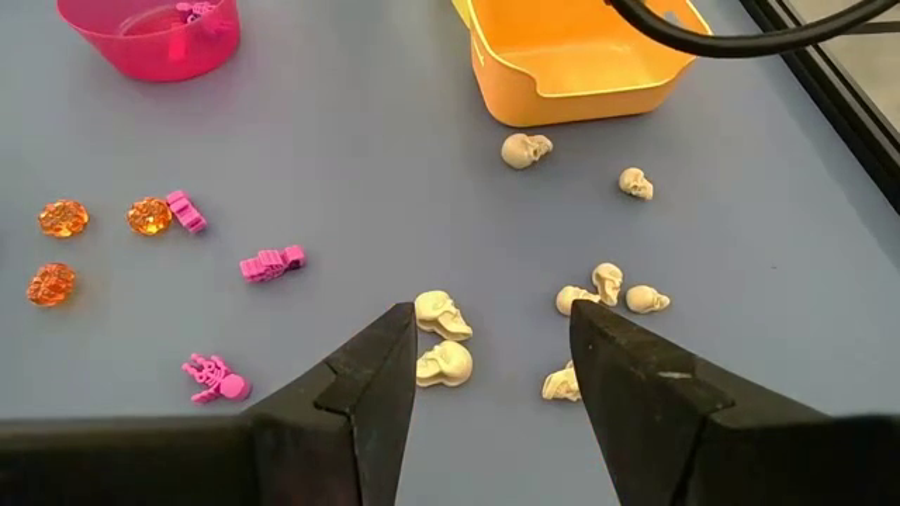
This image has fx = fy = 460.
Q1. Find the left/right offset of the translucent orange pumpkin bead seen at (148,217) relative to the tips of the gripper. A rough figure will do. Don't use digits.
A1. one hundred ninety millimetres left

Q2. How far does the arm still need to advance before the fingertips are even with the translucent orange pumpkin bead seen at (148,217)? A rough figure will do. Don't use digits.
A2. one hundred sixty-five millimetres

Q3. What's the horizontal offset of the orange tray seen at (570,68) from the tool tip in this view? A rough figure will do. Don't use digits.
A3. eighty-seven millimetres right

Q4. on the wrist cam picture how far up or down is the orange tray seen at (570,68) from where the fingers aim
A rough figure will do. Don't use digits.
A4. sixty-five millimetres up

